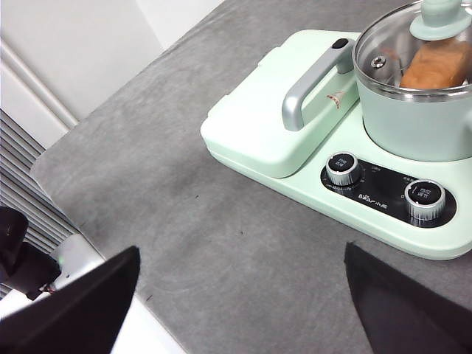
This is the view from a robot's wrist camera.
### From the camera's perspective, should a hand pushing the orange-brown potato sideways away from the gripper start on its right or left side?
left

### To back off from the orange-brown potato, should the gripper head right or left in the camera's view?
left

